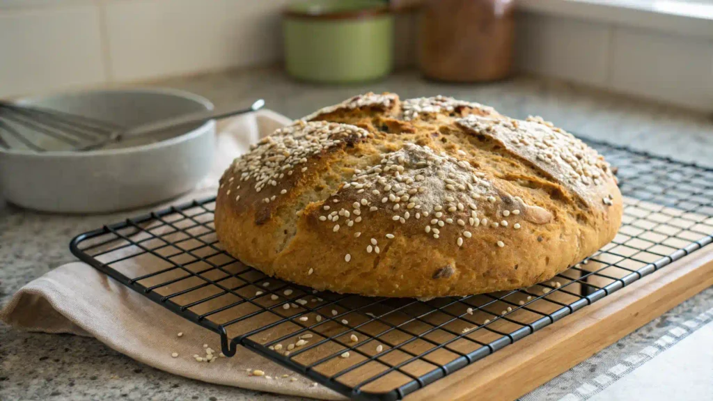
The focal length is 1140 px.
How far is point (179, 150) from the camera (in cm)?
73.5
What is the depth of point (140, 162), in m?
0.724
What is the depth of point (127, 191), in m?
0.733
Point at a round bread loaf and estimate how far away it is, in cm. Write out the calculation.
Location: (415, 199)
Edges: (218, 202), (620, 199)
Size in the image = sqrt((620 - 218)**2 + (202 - 199)**2) = 402 px
Real size ~ 22.0 cm
Distance = focal length * real size / size in the image = 1140 * 22.0 / 402 = 62.4 cm
